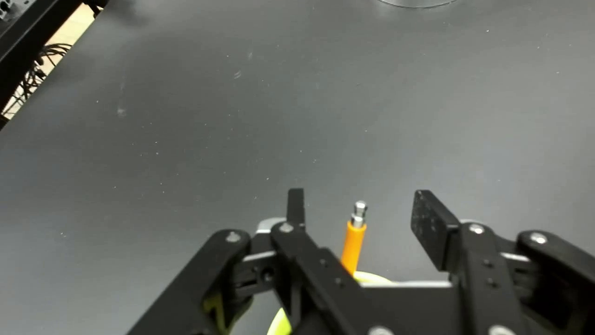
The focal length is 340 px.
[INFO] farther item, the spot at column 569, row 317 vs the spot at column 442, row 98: spot at column 442, row 98
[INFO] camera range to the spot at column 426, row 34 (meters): 0.349
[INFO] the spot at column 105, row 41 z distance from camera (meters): 0.407
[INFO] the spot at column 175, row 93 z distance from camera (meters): 0.359
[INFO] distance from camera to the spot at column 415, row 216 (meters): 0.162
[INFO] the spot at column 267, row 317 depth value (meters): 0.259
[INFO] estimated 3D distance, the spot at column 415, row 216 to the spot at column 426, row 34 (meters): 0.257
